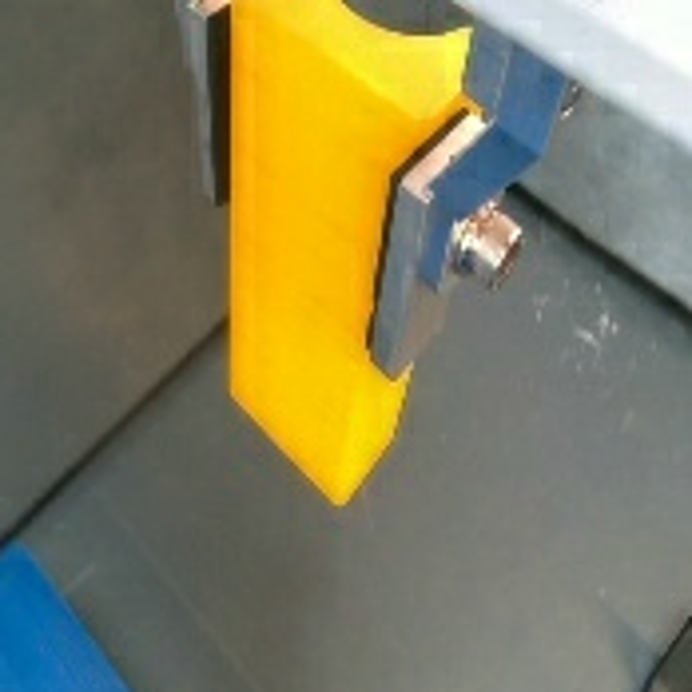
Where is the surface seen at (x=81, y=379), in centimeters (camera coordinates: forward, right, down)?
(24.0, -10.6, 1.0)

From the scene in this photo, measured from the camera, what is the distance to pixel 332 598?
242mm

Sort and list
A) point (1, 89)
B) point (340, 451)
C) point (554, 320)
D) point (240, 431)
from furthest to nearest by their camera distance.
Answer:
point (554, 320)
point (240, 431)
point (1, 89)
point (340, 451)

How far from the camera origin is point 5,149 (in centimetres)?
22.0

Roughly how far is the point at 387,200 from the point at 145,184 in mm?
166

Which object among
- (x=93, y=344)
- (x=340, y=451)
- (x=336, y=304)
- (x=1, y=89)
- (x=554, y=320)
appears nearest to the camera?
(x=336, y=304)

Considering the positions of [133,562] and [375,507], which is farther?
[375,507]

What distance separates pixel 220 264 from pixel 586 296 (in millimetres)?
193

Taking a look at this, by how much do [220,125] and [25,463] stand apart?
0.14 meters

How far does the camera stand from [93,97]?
9.55 inches

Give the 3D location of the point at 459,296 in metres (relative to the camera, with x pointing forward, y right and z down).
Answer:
(0.330, 0.057, -0.019)

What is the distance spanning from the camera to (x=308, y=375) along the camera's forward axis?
0.17 meters

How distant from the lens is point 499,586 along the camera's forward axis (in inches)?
10.10

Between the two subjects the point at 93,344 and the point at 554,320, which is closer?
the point at 93,344

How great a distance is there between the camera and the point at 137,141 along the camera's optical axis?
25.6cm

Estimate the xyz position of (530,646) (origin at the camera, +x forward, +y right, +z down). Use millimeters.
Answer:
(247, 71, 88)

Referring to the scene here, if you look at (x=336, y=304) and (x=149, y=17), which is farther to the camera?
(x=149, y=17)

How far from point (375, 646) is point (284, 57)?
0.17 m

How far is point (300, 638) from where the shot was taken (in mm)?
232

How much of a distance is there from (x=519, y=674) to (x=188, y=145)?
0.21 m

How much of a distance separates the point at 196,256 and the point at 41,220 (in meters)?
0.07

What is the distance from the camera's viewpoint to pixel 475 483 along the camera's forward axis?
27.8 centimetres

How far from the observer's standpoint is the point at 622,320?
0.34 meters
